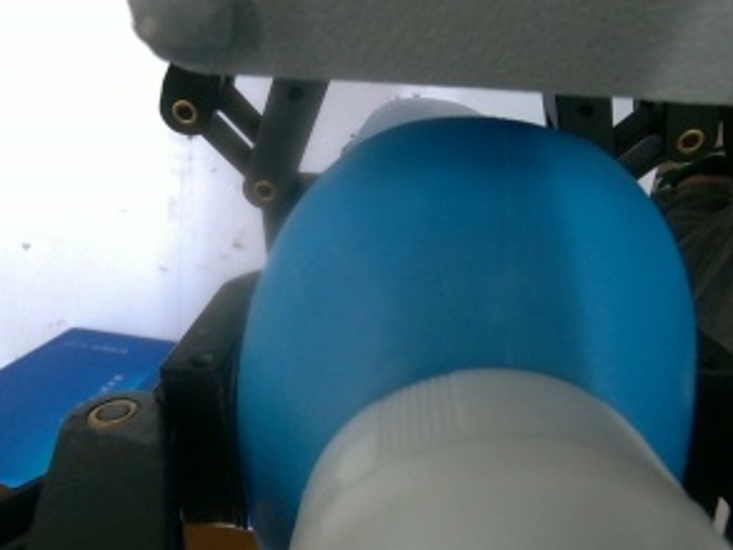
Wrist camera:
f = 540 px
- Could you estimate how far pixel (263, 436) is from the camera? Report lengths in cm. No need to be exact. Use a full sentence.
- The camera's distance to pixel (263, 436) comes out to 7cm.
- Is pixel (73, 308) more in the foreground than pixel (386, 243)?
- No.
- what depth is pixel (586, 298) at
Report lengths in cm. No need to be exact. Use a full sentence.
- In camera coordinates, pixel (586, 298) has a depth of 7cm.
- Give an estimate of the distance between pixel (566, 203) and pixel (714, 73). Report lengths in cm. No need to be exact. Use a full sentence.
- The real-world distance between pixel (566, 203) and pixel (714, 73) is approximately 2cm.
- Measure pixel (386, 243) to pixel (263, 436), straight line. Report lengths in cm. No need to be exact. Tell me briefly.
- Straight-line distance, pixel (386, 243) to pixel (263, 436): 3cm.
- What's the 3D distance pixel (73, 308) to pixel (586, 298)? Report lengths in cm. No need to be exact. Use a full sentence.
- In the real scene, pixel (73, 308) and pixel (586, 298) are separated by 42cm, point to point.
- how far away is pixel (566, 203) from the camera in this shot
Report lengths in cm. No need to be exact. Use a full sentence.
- Seen from the camera, pixel (566, 203) lies at a depth of 7cm.
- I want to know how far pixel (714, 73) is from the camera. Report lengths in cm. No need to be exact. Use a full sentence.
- The camera depth at pixel (714, 73) is 6cm.
